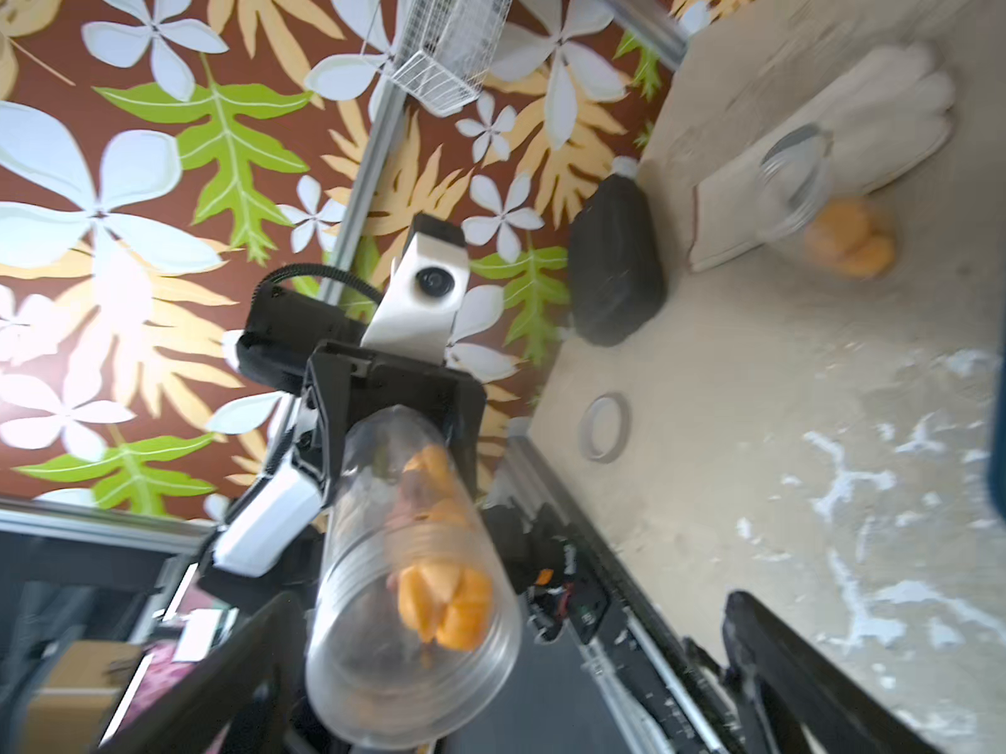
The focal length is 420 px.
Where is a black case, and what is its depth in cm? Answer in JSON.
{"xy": [615, 273], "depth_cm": 57.6}
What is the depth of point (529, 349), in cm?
82.9
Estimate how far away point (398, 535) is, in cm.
13.6
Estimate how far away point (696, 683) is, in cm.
39.8
